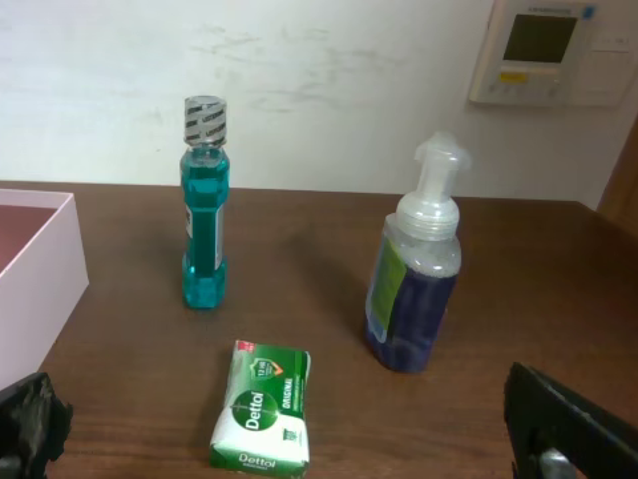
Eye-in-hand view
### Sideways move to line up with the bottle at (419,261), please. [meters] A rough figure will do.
right: 0.11 meters

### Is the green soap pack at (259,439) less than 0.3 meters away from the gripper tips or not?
yes

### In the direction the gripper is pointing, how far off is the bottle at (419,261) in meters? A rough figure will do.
approximately 0.19 meters

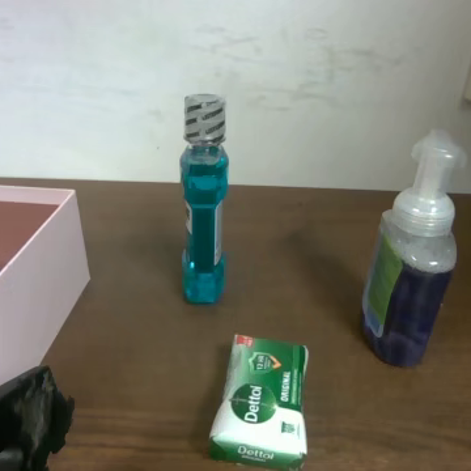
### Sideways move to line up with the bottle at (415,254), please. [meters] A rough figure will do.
right: 0.11 meters

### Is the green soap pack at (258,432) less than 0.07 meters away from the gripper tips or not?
no

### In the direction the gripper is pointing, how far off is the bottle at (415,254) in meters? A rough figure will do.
approximately 0.19 meters

